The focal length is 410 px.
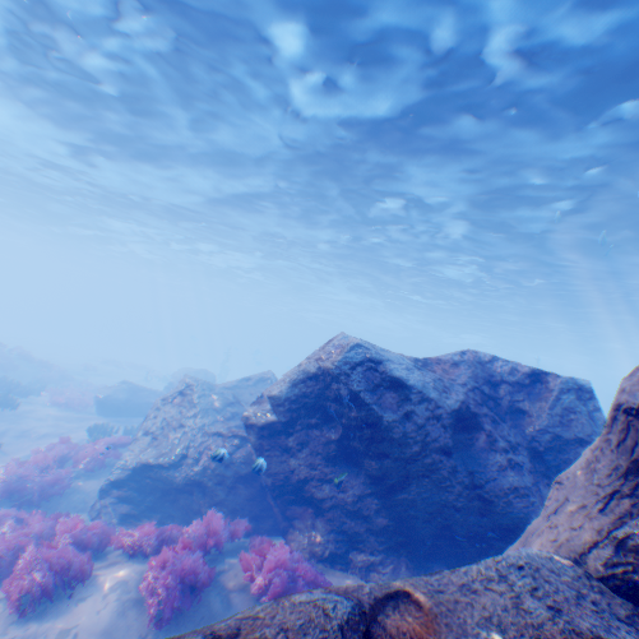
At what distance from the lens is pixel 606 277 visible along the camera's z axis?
70.6 ft

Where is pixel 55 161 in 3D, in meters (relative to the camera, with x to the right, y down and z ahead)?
(-14.88, -9.03, 24.74)

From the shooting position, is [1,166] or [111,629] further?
[1,166]

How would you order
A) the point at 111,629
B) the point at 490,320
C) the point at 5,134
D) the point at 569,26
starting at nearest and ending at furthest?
1. the point at 111,629
2. the point at 569,26
3. the point at 5,134
4. the point at 490,320

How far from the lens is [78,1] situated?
11.5m

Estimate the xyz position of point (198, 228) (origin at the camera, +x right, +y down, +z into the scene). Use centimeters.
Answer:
(-910, -695, 3226)

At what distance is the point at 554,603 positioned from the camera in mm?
2943

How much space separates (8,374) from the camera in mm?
26594

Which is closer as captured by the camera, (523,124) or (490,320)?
(523,124)

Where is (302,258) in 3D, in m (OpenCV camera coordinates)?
(-1.19, -5.02, 33.66)

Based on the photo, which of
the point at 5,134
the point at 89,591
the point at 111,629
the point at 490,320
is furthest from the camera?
the point at 490,320

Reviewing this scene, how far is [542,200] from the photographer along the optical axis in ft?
50.1

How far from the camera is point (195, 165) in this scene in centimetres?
2029

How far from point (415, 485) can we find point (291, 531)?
308cm

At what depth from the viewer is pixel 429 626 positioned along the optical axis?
3021 mm

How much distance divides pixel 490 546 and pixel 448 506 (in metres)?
0.93

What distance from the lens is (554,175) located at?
1345 cm

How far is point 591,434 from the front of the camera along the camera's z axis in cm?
650

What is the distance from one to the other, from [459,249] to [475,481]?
18.7m

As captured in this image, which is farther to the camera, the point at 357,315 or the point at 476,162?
the point at 357,315

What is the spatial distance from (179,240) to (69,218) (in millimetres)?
10635

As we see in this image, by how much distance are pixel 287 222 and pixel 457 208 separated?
11227 mm

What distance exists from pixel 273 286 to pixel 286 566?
151ft
